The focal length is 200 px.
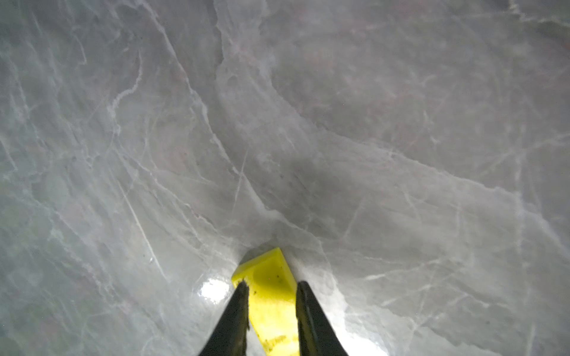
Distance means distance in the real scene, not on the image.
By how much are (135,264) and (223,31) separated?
14.5cm

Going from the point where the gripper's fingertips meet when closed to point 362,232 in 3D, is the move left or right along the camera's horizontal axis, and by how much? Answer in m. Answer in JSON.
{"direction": "right", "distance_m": 0.049}

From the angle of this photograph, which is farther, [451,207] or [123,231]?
[123,231]

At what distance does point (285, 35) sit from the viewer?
11.2cm

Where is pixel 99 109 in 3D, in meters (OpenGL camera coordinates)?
(-0.112, 0.042, -0.126)

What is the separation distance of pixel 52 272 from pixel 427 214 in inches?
9.51

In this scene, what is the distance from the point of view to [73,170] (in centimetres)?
13.1

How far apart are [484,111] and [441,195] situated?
4.5cm

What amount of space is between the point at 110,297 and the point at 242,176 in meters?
0.117

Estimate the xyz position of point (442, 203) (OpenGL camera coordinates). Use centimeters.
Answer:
(9.0, -1.2, -10.7)

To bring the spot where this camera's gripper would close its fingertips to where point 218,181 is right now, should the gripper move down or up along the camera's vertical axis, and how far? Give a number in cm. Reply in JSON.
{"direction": "up", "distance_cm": 4.9}

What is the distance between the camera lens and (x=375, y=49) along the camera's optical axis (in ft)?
0.351

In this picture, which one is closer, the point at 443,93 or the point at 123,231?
the point at 443,93

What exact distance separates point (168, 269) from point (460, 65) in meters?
0.197

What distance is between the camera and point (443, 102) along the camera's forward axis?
4.11 inches

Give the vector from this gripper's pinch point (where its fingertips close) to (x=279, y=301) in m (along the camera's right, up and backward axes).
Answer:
(0.002, -0.009, -0.008)

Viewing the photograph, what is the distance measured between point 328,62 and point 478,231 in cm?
11.7

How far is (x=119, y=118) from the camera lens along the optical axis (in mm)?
125

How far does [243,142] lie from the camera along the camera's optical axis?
0.117m

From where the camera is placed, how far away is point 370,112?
10.9cm

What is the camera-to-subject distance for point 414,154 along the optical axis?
4.22 inches

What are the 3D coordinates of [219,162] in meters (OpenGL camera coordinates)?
(-0.034, 0.009, -0.119)

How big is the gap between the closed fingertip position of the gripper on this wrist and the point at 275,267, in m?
0.012

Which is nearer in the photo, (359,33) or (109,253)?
(359,33)

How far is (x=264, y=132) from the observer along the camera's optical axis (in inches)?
4.55
